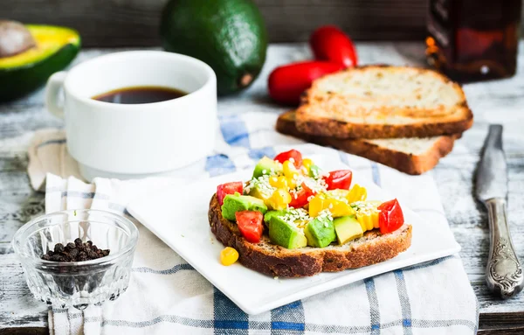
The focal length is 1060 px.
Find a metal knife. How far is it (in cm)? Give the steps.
Position in the image: (498, 219)
Endpoints: (489, 128), (506, 297)
Span in the image = √((506 - 489)² + (297 - 128)²) = 170 px
Actual span ≈ 11.3 cm
Depth = focal length · actual span / span in the image = 1060 · 11.3 / 170 = 70.5 cm
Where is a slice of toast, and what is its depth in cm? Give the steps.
Position in the image: (307, 254)
Endpoints: (217, 237), (405, 249)
Span in the image = √((405 - 217)² + (249 - 237)²) = 188 px
Actual span ≈ 11.0 cm
Depth = focal length · actual span / span in the image = 1060 · 11.0 / 188 = 62.0 cm
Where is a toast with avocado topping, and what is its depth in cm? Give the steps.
Position in the image: (304, 219)
Endpoints: (210, 209), (410, 232)
Span in the image = √((410 - 210)² + (232 - 209)²) = 201 px
Actual span ≈ 12.1 cm
Depth = focal length · actual span / span in the image = 1060 · 12.1 / 201 = 63.8 cm
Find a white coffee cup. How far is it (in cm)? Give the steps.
Position in the image: (136, 122)
Endpoints: (51, 112), (215, 112)
Span in the image = 215 - 51 = 164 px
Actual span ≈ 11.3 cm
Depth = focal length · actual span / span in the image = 1060 · 11.3 / 164 = 73.0 cm
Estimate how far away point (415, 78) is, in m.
0.924
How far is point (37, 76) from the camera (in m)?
0.902
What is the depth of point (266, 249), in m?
0.616
